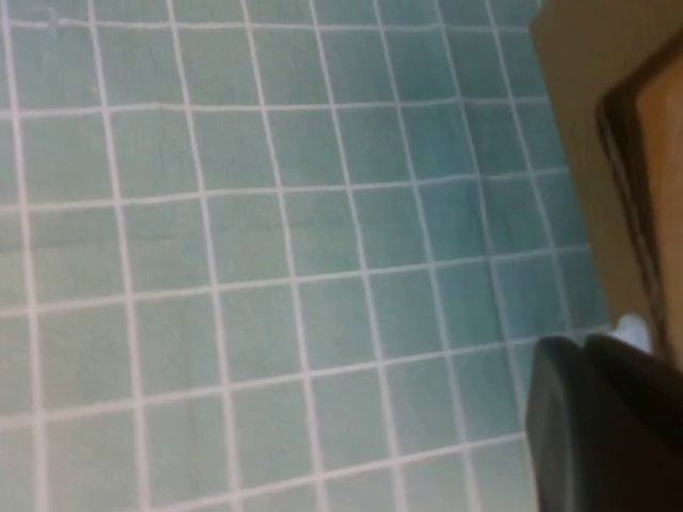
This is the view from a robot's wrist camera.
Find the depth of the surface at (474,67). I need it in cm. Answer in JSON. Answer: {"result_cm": 40.1}
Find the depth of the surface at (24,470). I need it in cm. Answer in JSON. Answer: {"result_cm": 28.1}
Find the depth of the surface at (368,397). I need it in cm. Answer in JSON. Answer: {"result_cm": 33.6}
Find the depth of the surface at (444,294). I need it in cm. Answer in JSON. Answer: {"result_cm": 36.0}
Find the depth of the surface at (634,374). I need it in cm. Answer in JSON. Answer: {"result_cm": 9.0}
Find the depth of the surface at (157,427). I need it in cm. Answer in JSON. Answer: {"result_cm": 30.2}
